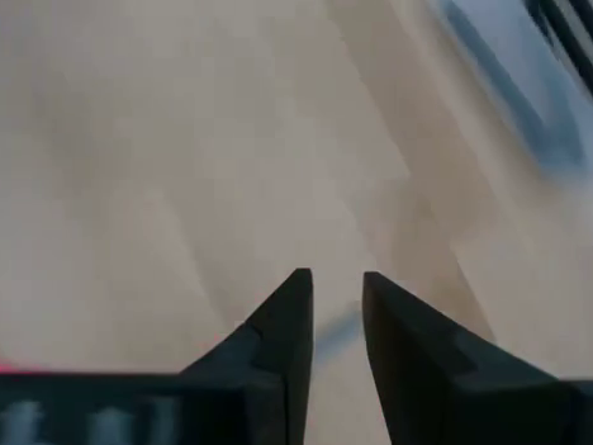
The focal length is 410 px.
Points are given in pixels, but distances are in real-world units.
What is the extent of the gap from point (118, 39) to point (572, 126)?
0.30 metres

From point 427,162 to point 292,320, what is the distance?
208 millimetres

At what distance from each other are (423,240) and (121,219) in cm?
17.2

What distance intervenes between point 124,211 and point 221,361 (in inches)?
6.78

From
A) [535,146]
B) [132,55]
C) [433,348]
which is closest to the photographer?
[433,348]

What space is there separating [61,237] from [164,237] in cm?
5.0

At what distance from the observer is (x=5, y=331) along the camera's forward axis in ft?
0.62

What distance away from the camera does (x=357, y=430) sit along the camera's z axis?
212 mm

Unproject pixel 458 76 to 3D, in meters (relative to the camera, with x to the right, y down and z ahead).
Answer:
(0.111, -0.101, 0.282)

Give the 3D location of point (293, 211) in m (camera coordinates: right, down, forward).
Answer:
(-0.002, -0.007, 0.233)

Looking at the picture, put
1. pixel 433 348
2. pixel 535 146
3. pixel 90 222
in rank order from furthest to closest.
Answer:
1. pixel 535 146
2. pixel 90 222
3. pixel 433 348

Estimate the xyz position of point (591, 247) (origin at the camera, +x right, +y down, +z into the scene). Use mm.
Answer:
(197, 17, 272)

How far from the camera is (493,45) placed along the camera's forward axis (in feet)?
0.85

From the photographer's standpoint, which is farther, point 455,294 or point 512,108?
point 512,108

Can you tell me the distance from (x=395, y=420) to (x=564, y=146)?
0.853ft

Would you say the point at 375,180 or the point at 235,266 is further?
the point at 375,180

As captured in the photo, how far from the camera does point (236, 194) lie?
0.23 meters

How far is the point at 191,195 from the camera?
0.22m

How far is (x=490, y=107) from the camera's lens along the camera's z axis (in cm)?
28.1

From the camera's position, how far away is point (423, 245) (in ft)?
0.81

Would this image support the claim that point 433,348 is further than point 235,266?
No

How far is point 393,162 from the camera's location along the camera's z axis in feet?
0.83

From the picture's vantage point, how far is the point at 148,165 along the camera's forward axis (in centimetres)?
22.1
